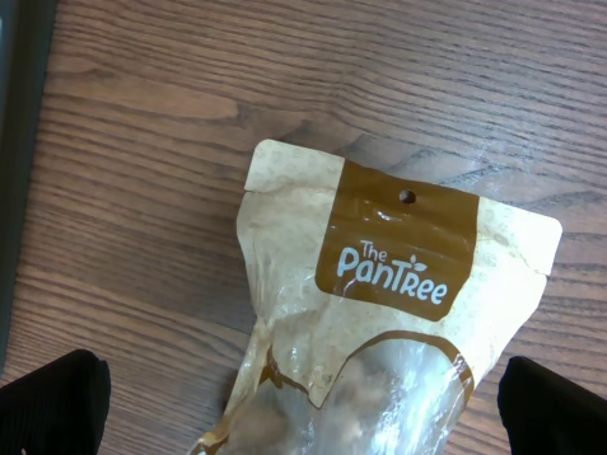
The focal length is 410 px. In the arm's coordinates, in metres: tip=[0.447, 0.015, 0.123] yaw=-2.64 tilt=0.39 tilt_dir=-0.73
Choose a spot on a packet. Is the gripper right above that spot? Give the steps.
Packet: at (397, 264)
Where the gripper would land: (324, 288)
Error right in the image ≈ 0.032 m
Error up in the image ≈ 0.011 m
Image right, in the arm's axes = (cos(yaw), sin(yaw)) = (cos(-2.64), sin(-2.64)) = (-0.877, -0.481)
Image up, in the arm's axes = (-sin(yaw), cos(yaw)) = (0.481, -0.877)
Move = error right * image right + error up * image up = 0.032 * (-0.877, -0.481) + 0.011 * (0.481, -0.877) = (-0.023, -0.025) m
New position = tip + move = (0.447, 0.015) + (-0.023, -0.025) = (0.424, -0.010) m
Length of the move = sqrt((-0.023)^2 + (-0.025)^2) = 0.034 m
Lined up (within 0.02 m)? 0.034 >= 0.02, so no
